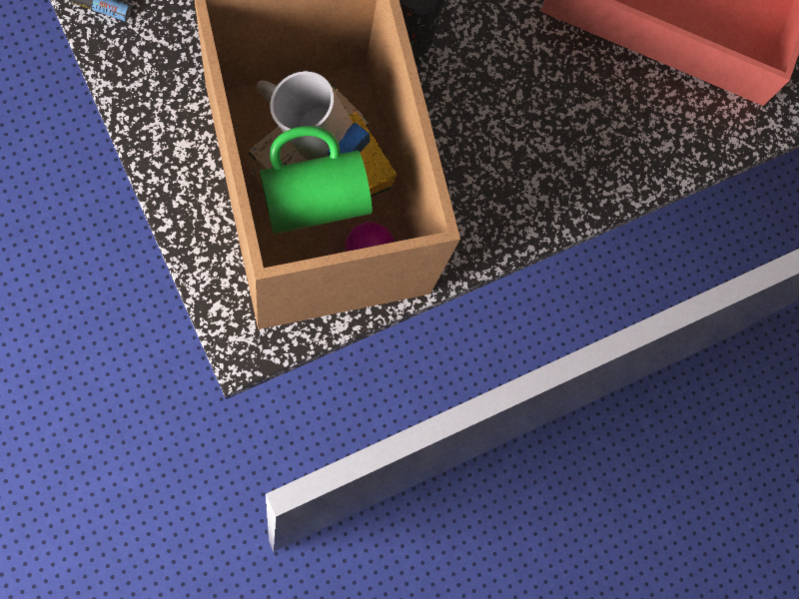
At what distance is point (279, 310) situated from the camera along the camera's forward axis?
4.001ft

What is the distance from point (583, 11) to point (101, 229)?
1.152 meters

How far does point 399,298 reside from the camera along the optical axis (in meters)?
1.297

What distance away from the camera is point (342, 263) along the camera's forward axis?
108.7 cm

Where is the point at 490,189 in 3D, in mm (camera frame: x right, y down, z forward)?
(108, -130, 1355)

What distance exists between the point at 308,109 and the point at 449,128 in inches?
8.47

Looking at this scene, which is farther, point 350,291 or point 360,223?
point 360,223

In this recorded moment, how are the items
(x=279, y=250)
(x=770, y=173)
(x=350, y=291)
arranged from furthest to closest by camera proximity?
(x=770, y=173)
(x=279, y=250)
(x=350, y=291)

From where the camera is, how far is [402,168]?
4.161 ft

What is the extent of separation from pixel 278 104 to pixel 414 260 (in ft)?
0.695

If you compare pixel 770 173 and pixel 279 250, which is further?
pixel 770 173

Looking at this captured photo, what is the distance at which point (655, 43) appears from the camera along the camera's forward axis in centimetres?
138.4

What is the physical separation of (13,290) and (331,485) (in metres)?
1.387

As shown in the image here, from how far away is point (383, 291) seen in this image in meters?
1.244

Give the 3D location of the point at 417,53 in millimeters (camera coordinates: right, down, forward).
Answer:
(22, -294, 1367)

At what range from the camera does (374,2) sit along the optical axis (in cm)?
122.3

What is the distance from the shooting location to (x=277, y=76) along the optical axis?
134.5cm

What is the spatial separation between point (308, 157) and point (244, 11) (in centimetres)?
16.2

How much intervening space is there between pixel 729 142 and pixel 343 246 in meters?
0.495

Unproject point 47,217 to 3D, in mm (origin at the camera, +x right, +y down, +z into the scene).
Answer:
(-671, -157, 2185)

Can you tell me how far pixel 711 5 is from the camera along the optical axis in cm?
144.2

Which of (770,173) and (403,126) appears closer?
(403,126)

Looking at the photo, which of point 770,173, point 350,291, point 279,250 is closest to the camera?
point 350,291
